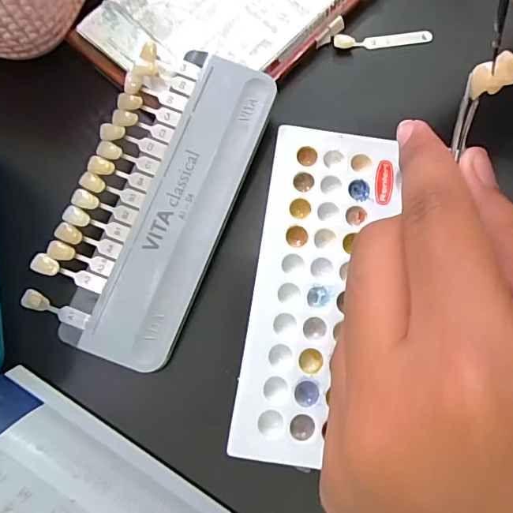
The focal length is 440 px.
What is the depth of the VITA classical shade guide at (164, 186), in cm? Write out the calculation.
Edge pixels: (218, 56), (91, 354)
Actual size ≈ 14.7 cm
Size in the image = √((218 − 91)² + (354 − 56)²) = 324 px
Depth = focal length × actual size ÷ size in the image = 440 × 14.7 ÷ 324 = 20.0 cm
